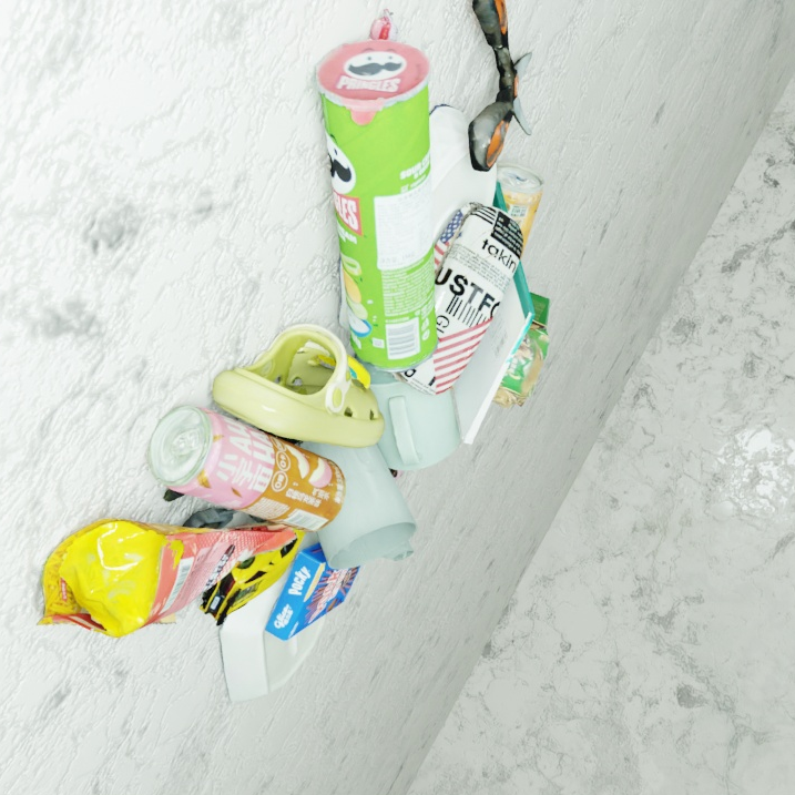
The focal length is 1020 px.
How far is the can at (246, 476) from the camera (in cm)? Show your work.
Edges: (152, 435), (344, 499)
Physical span ≈ 14.1 cm
Span in pixels = sqrt((344 - 152)^2 + (499 - 435)^2) = 202 px
Depth = focal length * physical span / span in pixels = 1020 * 14.1 / 202 = 71.2 cm
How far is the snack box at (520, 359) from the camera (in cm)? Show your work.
Edges: (547, 297), (504, 407)
Physical span ≈ 13.2 cm
Span in pixels = sqrt((547 - 504)^2 + (407 - 297)^2) = 118 px
Depth = focal length * physical span / span in pixels = 1020 * 13.2 / 118 = 114.1 cm
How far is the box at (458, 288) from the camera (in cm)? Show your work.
Edges: (495, 207), (430, 394)
Physical span ≈ 16.4 cm
Span in pixels = sqrt((495 - 430)^2 + (394 - 207)^2) = 198 px
Depth = focal length * physical span / span in pixels = 1020 * 16.4 / 198 = 84.5 cm
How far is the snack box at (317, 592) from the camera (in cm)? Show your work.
Edges: (319, 544), (273, 636)
Physical span ≈ 10.0 cm
Span in pixels = sqrt((319 - 273)^2 + (636 - 544)^2) = 103 px
Depth = focal length * physical span / span in pixels = 1020 * 10.0 / 103 = 99.0 cm
